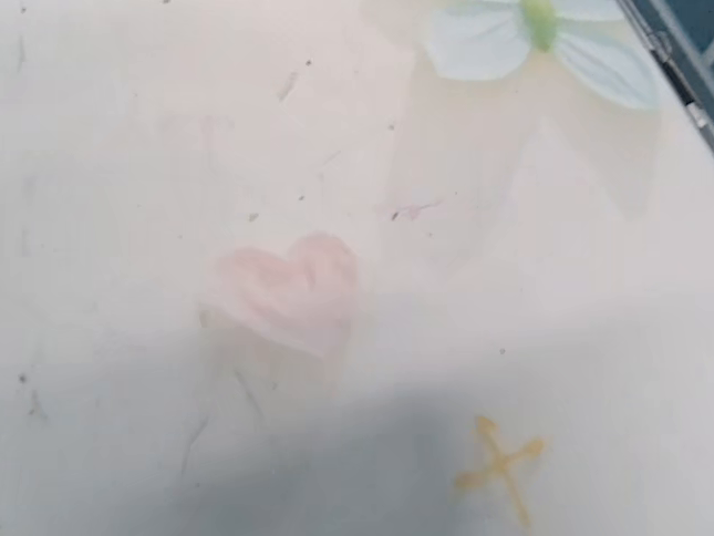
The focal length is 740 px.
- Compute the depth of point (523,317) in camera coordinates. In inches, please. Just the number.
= 8.3
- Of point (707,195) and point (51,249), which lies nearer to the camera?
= point (51,249)
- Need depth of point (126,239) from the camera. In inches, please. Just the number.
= 7.8
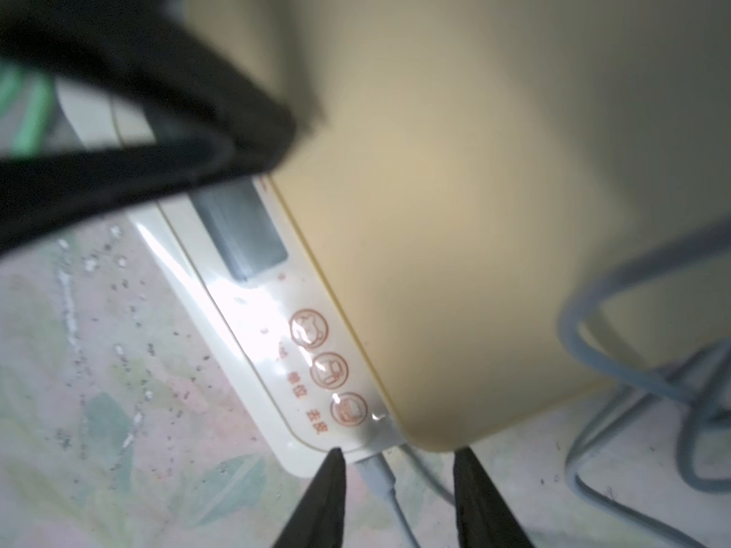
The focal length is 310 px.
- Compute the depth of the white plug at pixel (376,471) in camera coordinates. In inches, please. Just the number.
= 5.2
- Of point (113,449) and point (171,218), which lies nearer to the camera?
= point (171,218)
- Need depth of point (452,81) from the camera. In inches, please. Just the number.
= 2.8
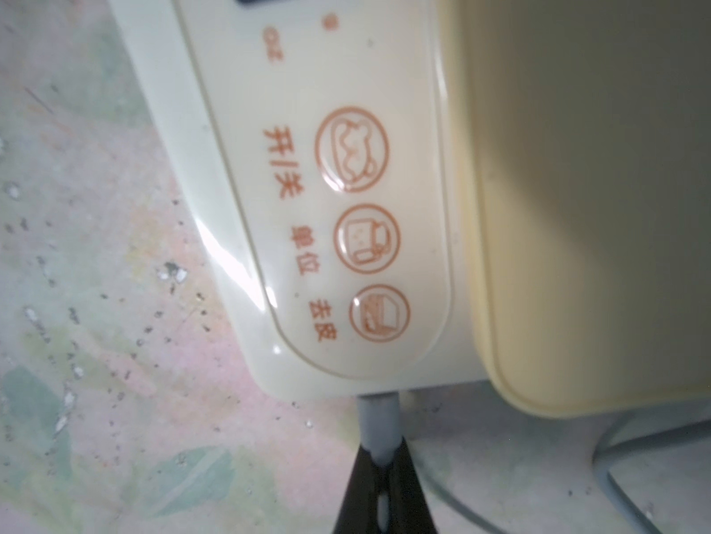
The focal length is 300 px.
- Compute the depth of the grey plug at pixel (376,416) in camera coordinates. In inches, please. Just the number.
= 3.2
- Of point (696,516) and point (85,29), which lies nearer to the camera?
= point (85,29)
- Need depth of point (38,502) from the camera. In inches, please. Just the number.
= 4.9
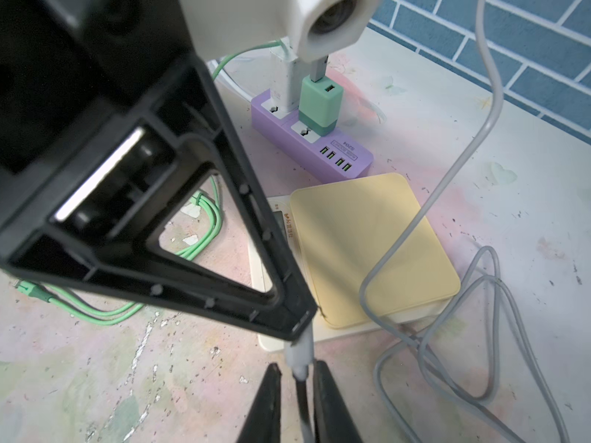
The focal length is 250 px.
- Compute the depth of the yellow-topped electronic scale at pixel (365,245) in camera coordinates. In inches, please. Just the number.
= 8.7
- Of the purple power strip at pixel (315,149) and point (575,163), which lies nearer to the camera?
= purple power strip at pixel (315,149)
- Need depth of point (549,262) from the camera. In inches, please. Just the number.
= 10.9
